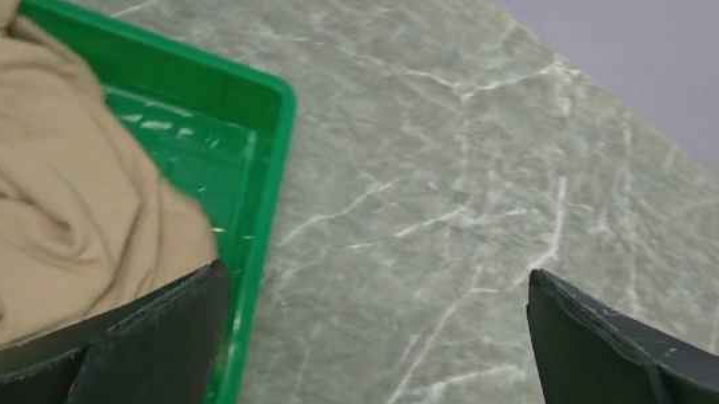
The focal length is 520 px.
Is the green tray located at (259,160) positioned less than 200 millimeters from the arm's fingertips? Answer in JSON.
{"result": false}
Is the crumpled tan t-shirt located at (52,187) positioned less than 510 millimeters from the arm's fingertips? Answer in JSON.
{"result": true}
